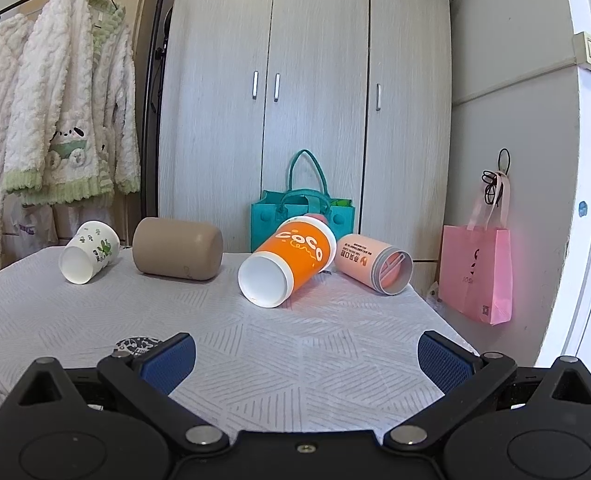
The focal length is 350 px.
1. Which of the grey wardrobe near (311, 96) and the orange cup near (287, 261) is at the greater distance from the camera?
the grey wardrobe
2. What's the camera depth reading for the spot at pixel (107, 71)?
839 mm
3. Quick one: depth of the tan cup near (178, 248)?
400 mm
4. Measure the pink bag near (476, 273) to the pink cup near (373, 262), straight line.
636 mm
